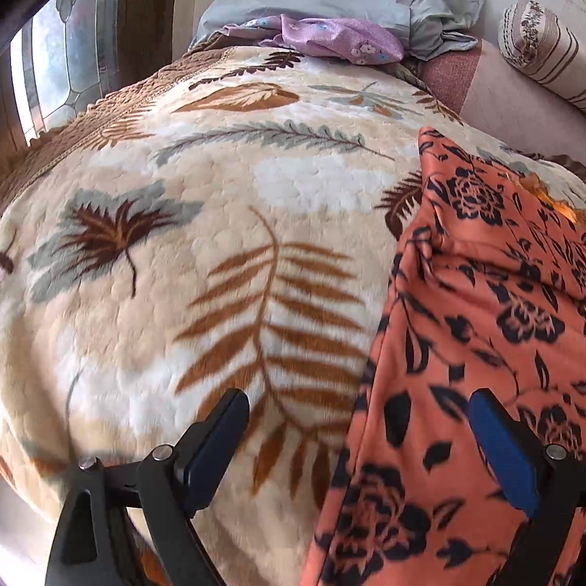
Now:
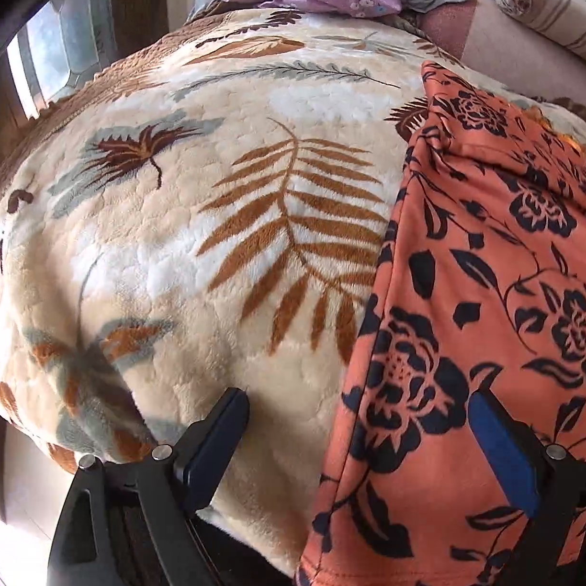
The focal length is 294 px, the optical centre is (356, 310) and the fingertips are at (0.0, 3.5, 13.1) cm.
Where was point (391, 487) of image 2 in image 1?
out of view
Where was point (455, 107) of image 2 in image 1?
[450, 190]
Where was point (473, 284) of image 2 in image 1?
[448, 420]
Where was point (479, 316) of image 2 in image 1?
[449, 454]
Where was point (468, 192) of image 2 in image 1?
[455, 306]
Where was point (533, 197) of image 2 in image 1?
[523, 306]
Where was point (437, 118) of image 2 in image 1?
[431, 208]
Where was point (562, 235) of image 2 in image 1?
[548, 342]
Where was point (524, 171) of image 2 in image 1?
[518, 268]
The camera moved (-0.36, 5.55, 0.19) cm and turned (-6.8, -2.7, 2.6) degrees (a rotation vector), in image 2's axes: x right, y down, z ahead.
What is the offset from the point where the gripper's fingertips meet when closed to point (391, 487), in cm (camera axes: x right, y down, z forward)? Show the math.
Match in image 1: out of view, so can't triangulate
Estimated depth ≈ 10.4 cm
Right of the camera ≈ 1.4 cm
Down from the camera ≈ 7.2 cm
Offset = (right, down, depth) − fingertips = (1.4, 7.2, 10.4) − (0.0, 3.5, 13.1) = (1.4, 3.7, -2.7) cm
Would the fingertips close on that exact spot? no
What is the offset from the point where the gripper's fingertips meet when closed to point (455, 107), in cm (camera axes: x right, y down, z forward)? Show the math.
Match in image 1: (450, 190)
Lens distortion: too large to triangulate
Estimated depth ≈ 22.4 cm
Right of the camera ≈ 9.6 cm
Down from the camera ≈ -19.8 cm
Offset = (right, down, depth) − fingertips = (9.6, -19.8, 22.4) − (0.0, 3.5, 13.1) = (9.6, -23.3, 9.3) cm
Would the fingertips close on that exact spot? no
